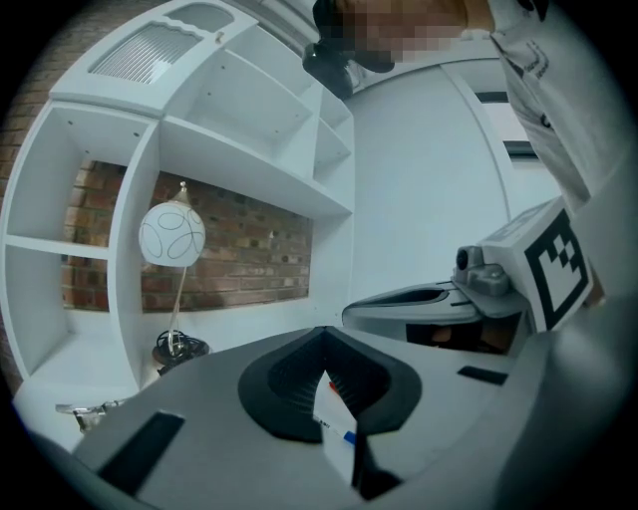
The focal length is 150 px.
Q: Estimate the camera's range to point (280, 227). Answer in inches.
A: 28.3 in.
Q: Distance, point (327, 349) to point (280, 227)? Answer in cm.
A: 68.2 cm.
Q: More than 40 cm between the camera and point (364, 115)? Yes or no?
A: Yes.
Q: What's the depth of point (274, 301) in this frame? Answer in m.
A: 0.690 m.
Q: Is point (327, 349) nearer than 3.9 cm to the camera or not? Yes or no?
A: No.
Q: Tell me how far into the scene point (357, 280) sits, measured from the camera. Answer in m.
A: 0.700 m.
